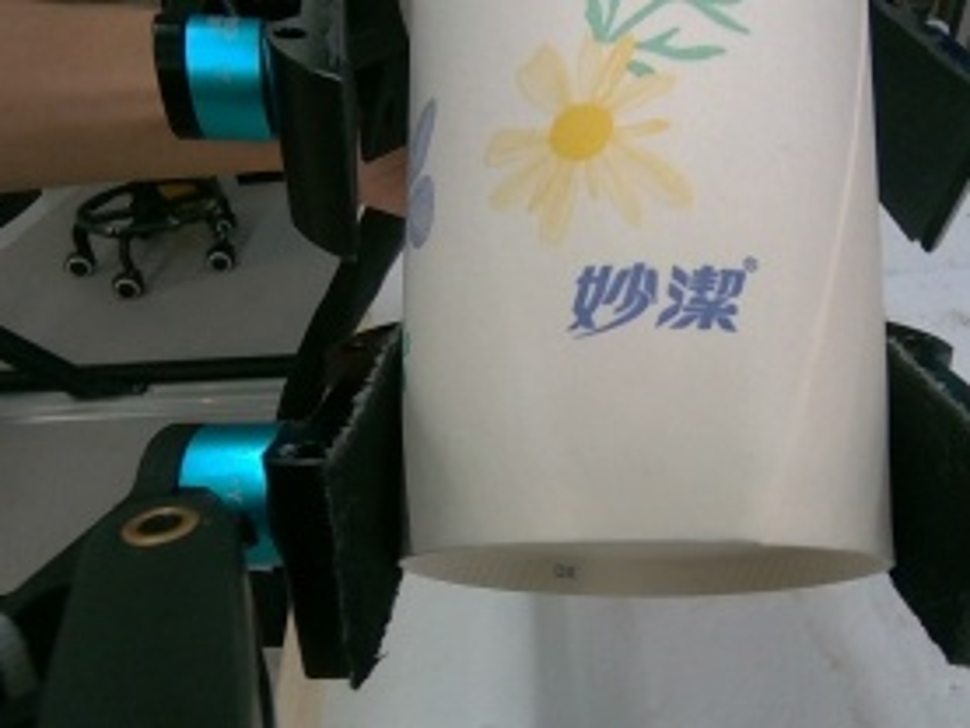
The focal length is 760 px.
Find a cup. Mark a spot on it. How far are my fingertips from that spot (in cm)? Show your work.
Where the fingertips would meet: at (631, 463), depth ≈ 11.2 cm
Cup: at (646, 320), depth ≈ 7.7 cm
Forward = object depth − fingertip depth = 7.7 − 11.2 = -3.5 cm
Right of the fingertips ≈ -0.1 cm
Down from the fingertips ≈ -1.6 cm
Total distance = √(forward² + right² + down²) = √((-3.5)² + (-0.1)² + (-1.6)²) = 3.8 cm
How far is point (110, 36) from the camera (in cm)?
26.9
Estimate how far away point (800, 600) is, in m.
0.23
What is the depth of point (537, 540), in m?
0.08
